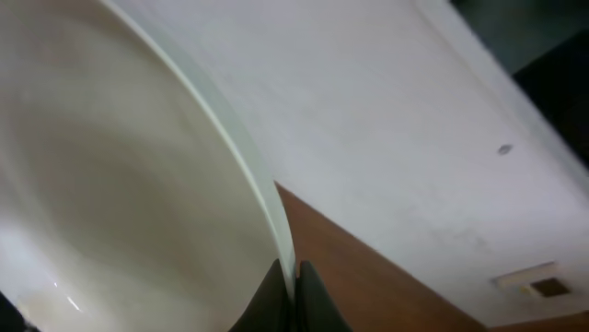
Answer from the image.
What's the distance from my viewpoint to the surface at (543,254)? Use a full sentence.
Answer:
From the look of it, the surface at (543,254) is 61 centimetres from the camera.
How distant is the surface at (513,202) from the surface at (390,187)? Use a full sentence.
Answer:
The surface at (390,187) and the surface at (513,202) are 22 centimetres apart.
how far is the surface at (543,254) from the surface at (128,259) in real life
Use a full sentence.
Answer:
The surface at (543,254) lies at a distance from the surface at (128,259) of about 78 centimetres.
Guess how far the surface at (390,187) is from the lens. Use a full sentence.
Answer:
The surface at (390,187) sits 56 centimetres from the camera.
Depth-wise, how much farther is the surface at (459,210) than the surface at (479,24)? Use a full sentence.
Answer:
Measured from the camera, the surface at (459,210) sits behind the surface at (479,24) by 20 centimetres.
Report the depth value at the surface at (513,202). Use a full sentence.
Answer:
The depth of the surface at (513,202) is 53 centimetres.
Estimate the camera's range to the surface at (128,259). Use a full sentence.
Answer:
Looking through the camera, the surface at (128,259) is about 12 centimetres away.
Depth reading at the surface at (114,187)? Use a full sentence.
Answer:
The distance between the lens and the surface at (114,187) is 11 centimetres.
